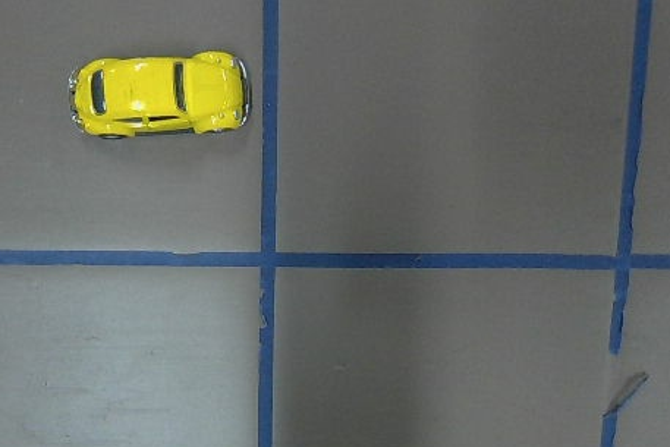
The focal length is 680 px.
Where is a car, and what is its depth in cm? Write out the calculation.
Pixel: (122, 98)
Opposite edges: (71, 102), (249, 89)
Apparent span = sqrt((249 - 71)^2 + (102 - 89)^2) = 178 px
True span ≈ 11.3 cm
Depth = focal length * true span / apparent span = 680 * 11.3 / 178 = 43.2 cm
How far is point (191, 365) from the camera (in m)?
0.467
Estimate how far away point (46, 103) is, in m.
0.442
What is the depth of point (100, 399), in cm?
47.0
